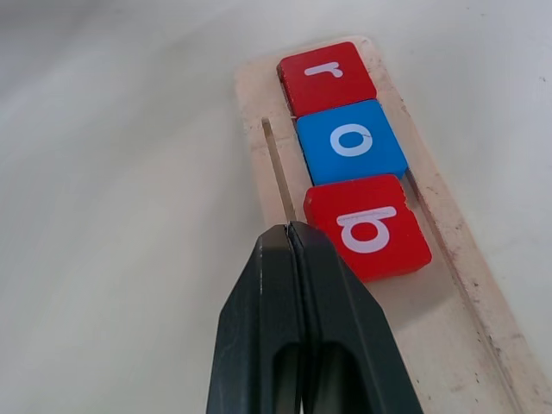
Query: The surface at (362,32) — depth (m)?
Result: 0.147 m.
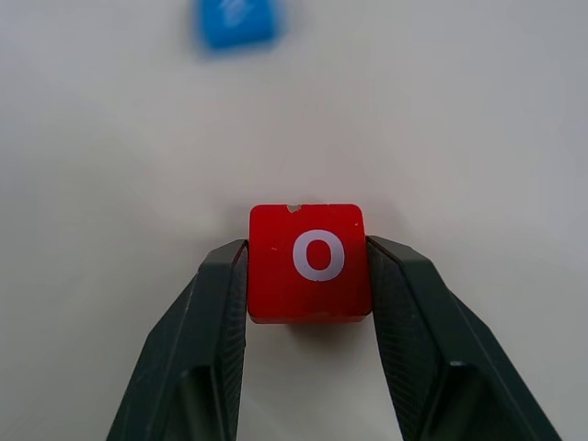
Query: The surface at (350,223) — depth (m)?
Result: 0.100 m.
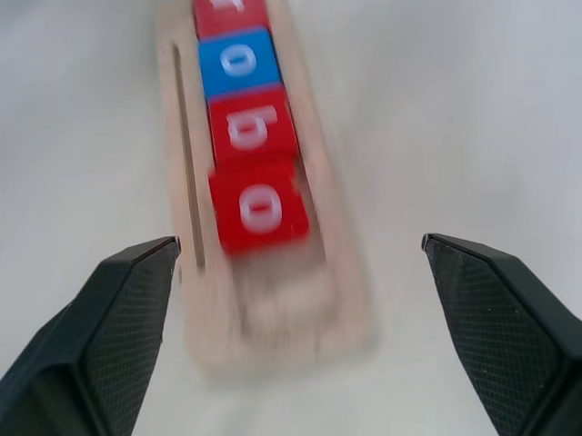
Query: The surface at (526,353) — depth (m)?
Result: 0.063 m.
